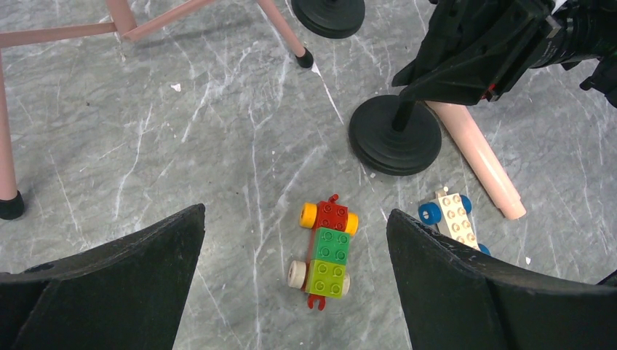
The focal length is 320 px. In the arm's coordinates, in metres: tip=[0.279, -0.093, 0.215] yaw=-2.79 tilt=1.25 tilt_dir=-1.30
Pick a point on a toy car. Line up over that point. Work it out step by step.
Toy car: pixel (318, 275)
Where the gripper would land: (255, 256)
Gap right in the image ≈ 0.055 m
Gap up in the image ≈ -0.020 m
Image right, in the arm's axes = (cos(yaw), sin(yaw)) = (cos(-2.79), sin(-2.79)) = (-0.939, -0.344)
Image up, in the arm's axes = (-sin(yaw), cos(yaw)) = (0.344, -0.939)
Move = gap right * image right + gap up * image up = 0.055 * (-0.939, -0.344) + (-0.020) * (0.344, -0.939) = (-0.059, 0.000) m
New position = tip + move = (0.279, -0.093) + (-0.059, 0.000) = (0.220, -0.093) m
Distance to move = sqrt((-0.059)^2 + 0.000^2) = 0.059 m
Lined up to begin with (within 0.02 m)? 0.059 >= 0.02, so no
